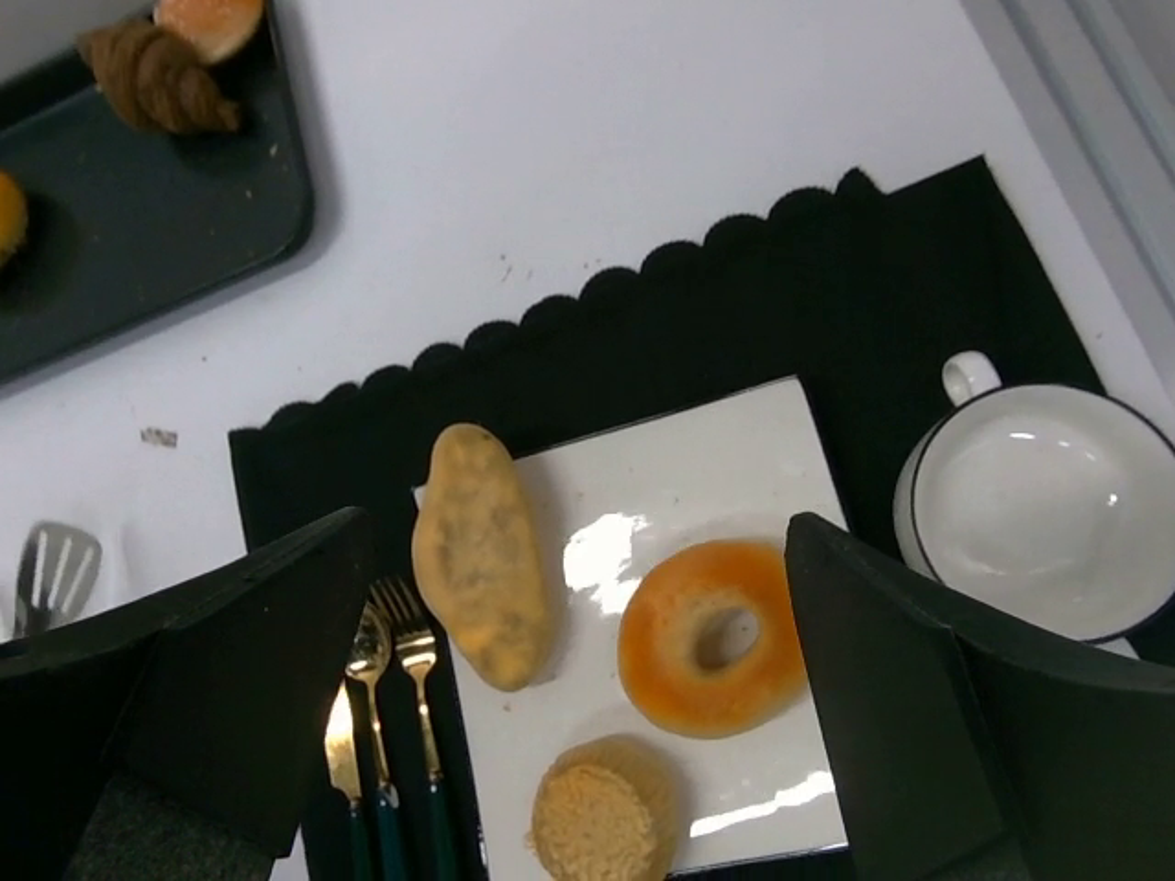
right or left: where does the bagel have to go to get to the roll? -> left
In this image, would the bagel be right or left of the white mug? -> left
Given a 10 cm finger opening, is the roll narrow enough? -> yep
